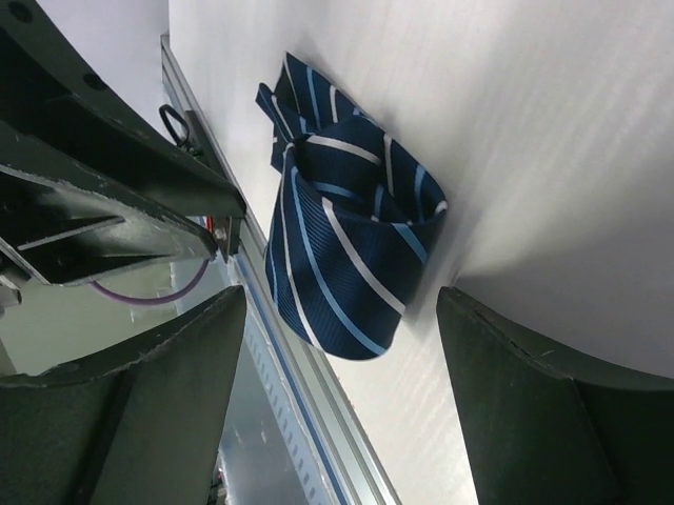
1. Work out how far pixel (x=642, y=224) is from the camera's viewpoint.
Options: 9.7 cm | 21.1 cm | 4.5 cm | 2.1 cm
9.7 cm
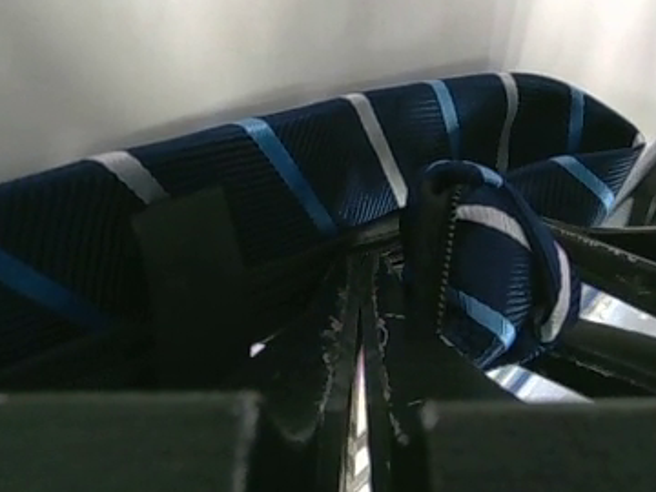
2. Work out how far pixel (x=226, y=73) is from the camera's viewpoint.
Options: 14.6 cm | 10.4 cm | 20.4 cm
10.4 cm
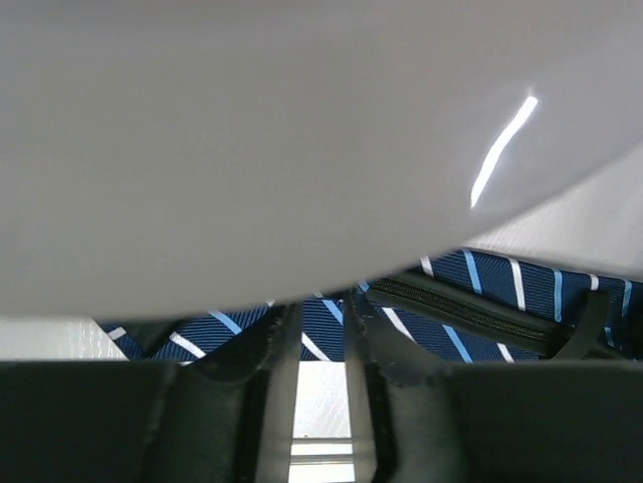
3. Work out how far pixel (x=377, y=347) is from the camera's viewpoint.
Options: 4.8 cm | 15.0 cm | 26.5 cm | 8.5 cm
8.5 cm
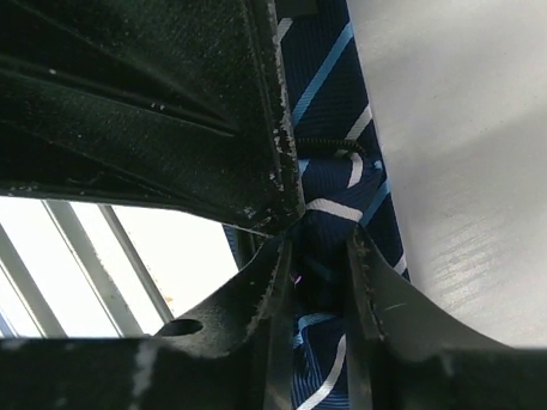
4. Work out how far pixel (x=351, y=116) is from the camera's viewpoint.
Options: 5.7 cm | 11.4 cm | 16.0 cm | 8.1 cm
16.0 cm
